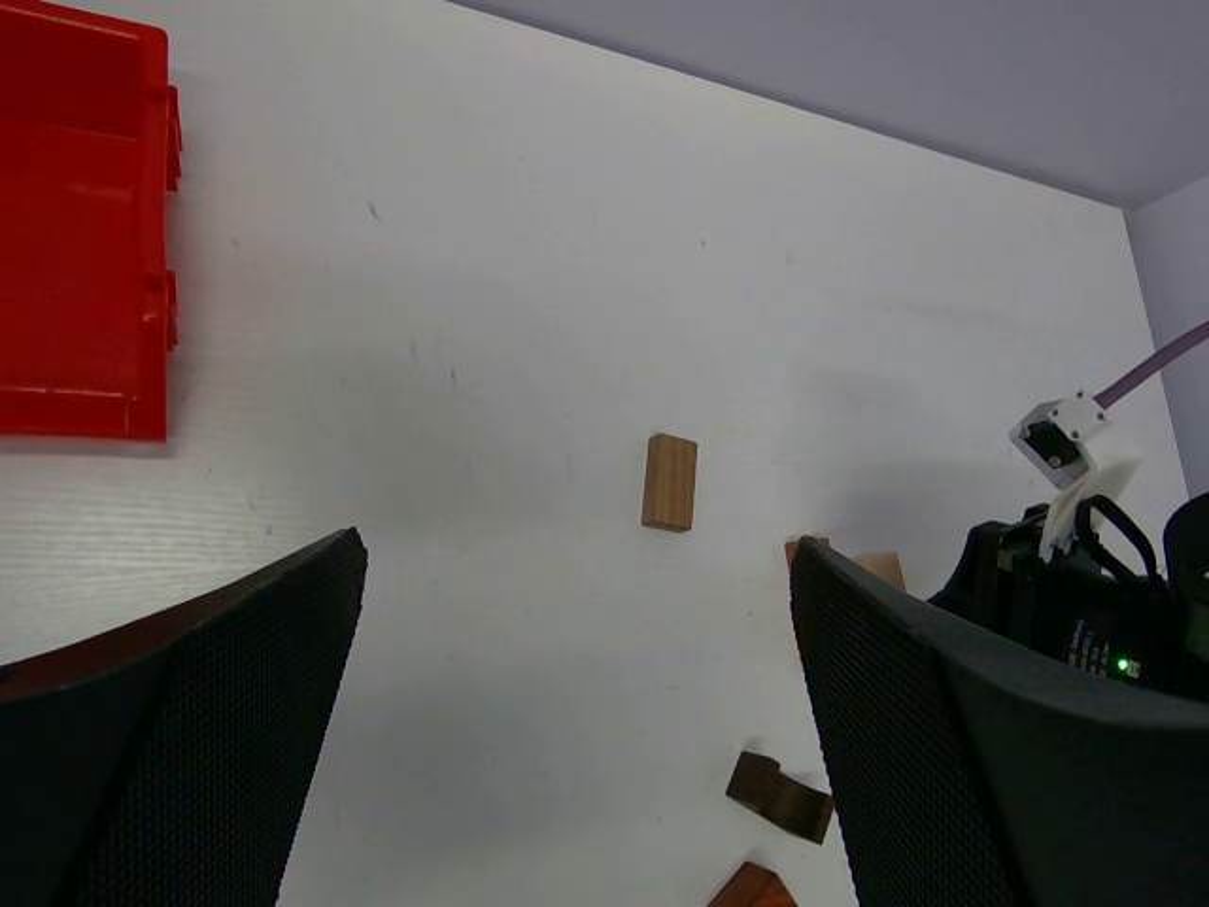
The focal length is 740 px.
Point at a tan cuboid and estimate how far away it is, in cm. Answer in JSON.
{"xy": [669, 482], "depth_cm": 47.9}
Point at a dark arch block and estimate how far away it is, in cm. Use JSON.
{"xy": [781, 796], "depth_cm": 46.8}
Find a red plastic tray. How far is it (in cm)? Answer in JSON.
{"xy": [76, 227], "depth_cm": 36.8}
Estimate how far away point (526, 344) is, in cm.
46.8
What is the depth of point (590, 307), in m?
0.494
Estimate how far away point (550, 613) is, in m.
0.438
